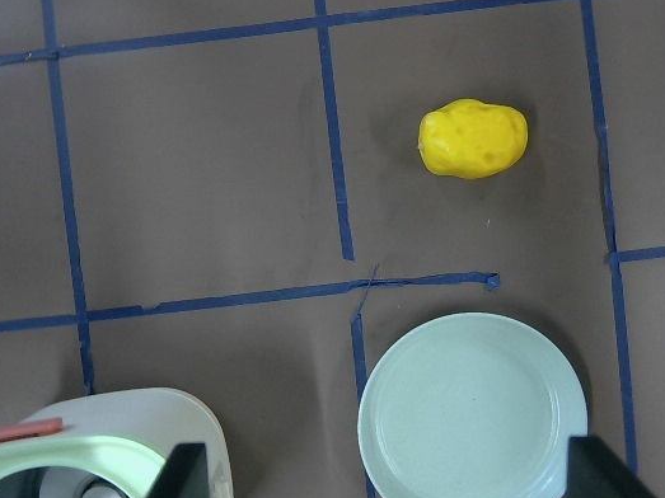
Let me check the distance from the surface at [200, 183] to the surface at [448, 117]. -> 22.5 cm
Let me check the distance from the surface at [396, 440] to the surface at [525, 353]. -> 13.9 cm
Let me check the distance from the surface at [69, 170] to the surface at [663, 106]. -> 53.6 cm
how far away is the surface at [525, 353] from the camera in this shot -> 52.5 cm
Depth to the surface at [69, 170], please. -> 53.2 cm
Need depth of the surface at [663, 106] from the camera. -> 52.5 cm
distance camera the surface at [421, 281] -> 53.4 cm
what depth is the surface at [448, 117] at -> 48.5 cm
